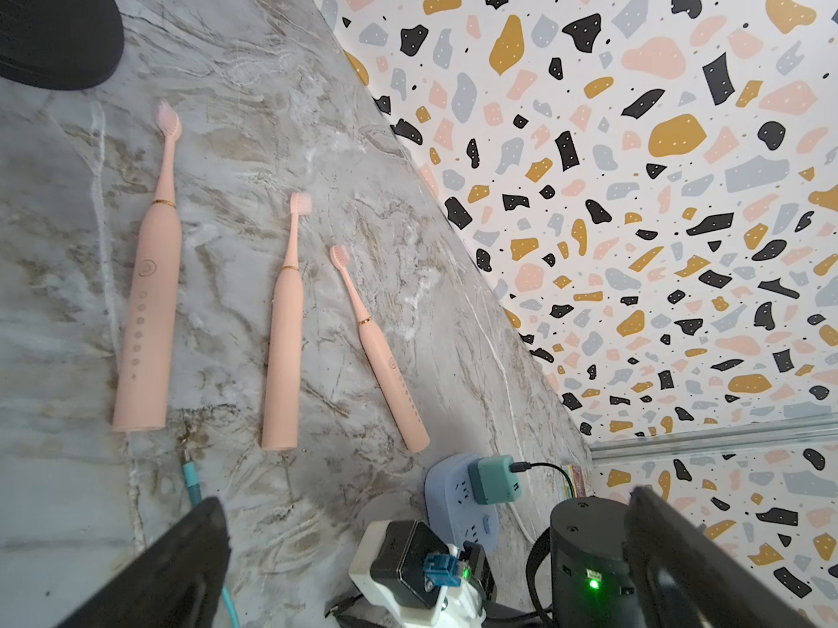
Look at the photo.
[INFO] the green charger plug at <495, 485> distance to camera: 41 centimeters
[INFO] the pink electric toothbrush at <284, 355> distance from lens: 30 centimeters
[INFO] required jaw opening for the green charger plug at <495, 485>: 5 centimeters
